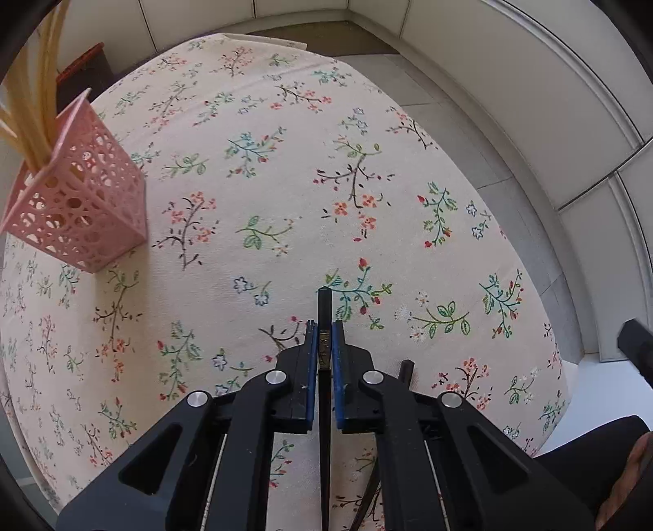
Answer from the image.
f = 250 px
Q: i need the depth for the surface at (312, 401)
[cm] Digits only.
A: 7.2
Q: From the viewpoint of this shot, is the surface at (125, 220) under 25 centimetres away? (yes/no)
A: yes
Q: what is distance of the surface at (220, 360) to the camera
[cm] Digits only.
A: 13.1
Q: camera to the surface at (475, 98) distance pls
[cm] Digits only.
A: 48.7
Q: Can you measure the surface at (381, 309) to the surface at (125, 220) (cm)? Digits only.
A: 17.2
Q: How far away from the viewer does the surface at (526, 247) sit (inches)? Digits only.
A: 18.5
